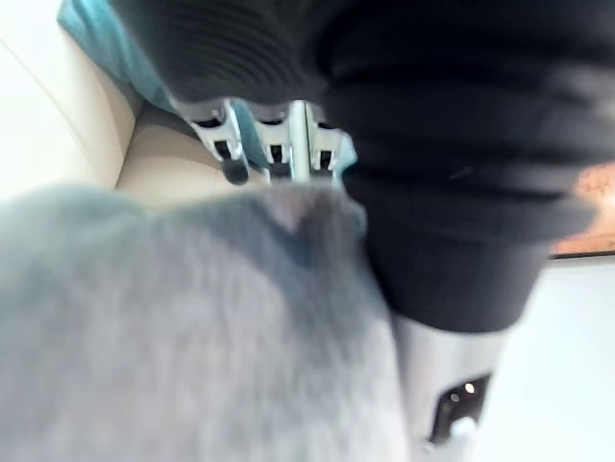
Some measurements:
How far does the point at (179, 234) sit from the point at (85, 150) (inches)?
17.7
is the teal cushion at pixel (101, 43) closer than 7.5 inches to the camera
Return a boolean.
false
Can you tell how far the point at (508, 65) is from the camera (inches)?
1.5
